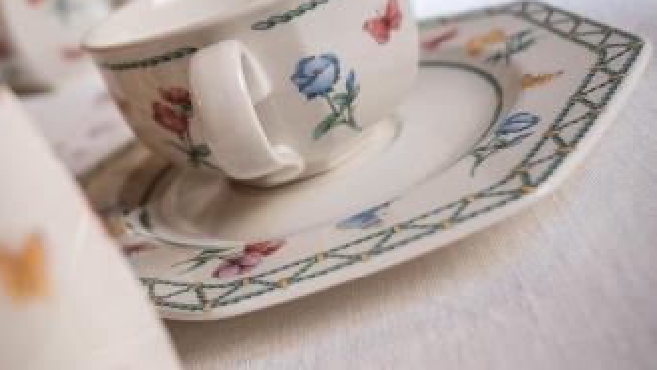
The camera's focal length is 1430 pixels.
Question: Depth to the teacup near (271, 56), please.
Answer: The scene depth at the teacup near (271, 56) is 42 centimetres.

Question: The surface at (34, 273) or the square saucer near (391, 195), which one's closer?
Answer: Out of the square saucer near (391, 195) and the surface at (34, 273), closest to the camera is the surface at (34, 273).

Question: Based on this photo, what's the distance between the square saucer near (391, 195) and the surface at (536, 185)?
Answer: distance from the square saucer near (391, 195) to the surface at (536, 185) is roughly 5 centimetres

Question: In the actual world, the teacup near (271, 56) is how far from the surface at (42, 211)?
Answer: distance from the teacup near (271, 56) to the surface at (42, 211) is roughly 11 centimetres

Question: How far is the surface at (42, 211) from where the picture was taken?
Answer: In this image, the depth of the surface at (42, 211) is roughly 34 centimetres.

